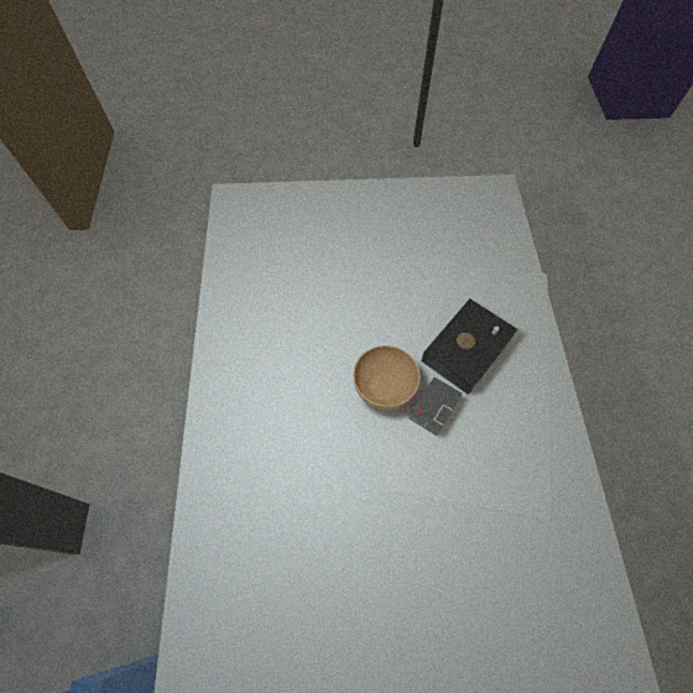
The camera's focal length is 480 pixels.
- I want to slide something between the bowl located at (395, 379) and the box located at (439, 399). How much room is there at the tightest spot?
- 1.8 cm.
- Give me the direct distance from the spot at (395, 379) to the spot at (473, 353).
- 20.5 cm.
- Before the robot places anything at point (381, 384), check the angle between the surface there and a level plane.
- 0°.
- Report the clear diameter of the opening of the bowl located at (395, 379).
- 15.3 cm.
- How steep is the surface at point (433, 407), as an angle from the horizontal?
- 0°.
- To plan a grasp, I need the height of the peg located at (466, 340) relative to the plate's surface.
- 0.7 cm.
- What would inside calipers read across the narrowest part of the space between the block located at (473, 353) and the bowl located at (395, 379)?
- 4.5 cm.
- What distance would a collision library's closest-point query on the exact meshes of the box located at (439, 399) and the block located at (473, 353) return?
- 2.6 cm.
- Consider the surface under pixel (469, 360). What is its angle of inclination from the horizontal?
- 0°.
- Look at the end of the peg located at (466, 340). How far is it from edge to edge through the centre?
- 4.4 cm.
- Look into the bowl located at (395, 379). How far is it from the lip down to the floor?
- 7.4 cm.
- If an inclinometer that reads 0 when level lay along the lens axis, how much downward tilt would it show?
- 63°.
